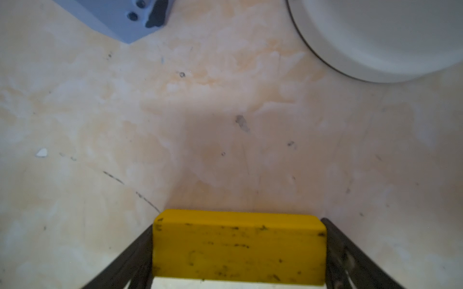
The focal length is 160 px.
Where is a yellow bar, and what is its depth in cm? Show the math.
Pixel: (246, 247)
Endpoints: (153, 242), (326, 250)
Size in pixels = sqrt((326 - 153)**2 + (250 - 242)**2) = 173 px
True size ~ 8.5 cm
Depth = focal length * true size / size in pixels = 160 * 8.5 / 173 = 7.9 cm
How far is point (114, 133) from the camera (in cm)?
10.0
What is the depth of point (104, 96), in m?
0.100
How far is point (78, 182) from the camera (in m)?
0.102
